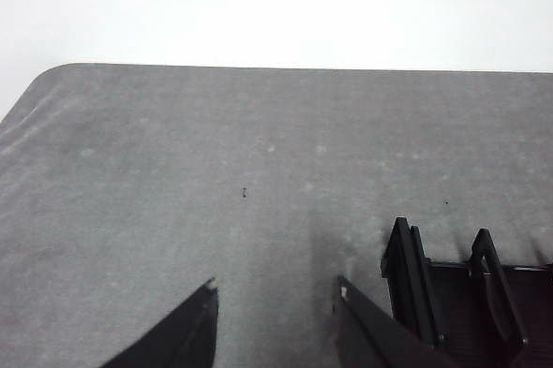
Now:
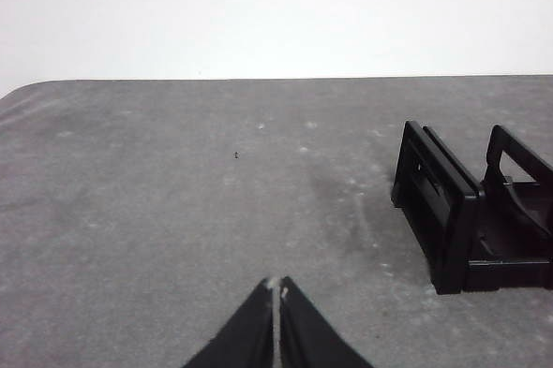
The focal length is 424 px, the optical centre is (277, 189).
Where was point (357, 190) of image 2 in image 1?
[351, 251]
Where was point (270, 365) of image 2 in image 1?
on the gripper
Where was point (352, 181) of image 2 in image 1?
[349, 237]
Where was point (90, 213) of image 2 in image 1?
[111, 269]
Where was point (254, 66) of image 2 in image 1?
[272, 55]
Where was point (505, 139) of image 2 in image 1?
[487, 248]
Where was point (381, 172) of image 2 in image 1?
[378, 227]
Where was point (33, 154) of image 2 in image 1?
[59, 183]
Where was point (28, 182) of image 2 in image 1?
[57, 222]
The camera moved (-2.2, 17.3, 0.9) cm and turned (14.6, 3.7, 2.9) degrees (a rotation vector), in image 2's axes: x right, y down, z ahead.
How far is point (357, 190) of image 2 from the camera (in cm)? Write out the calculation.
Same point in image 1: (351, 251)
Lens distortion: small
Without the rotation = (351, 251) rotated by (-14.6, -3.7, -2.9) degrees = (333, 364)
Shift in y = 364 - 190 = 174 px
Pixels from centre = 364 - 189 = 175 px
Depth = (focal length * move down - pixels from centre * move ahead) / shift = (424 * 17.3 - 175 * 0.9) / 174 = (7335.2 - 157.5) / 174 = 7177.7 / 174 = 41.3 cm
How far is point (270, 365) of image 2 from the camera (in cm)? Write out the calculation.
Same point in image 1: it moves with the camera, so can't triangulate
Depth: about 10.9 cm
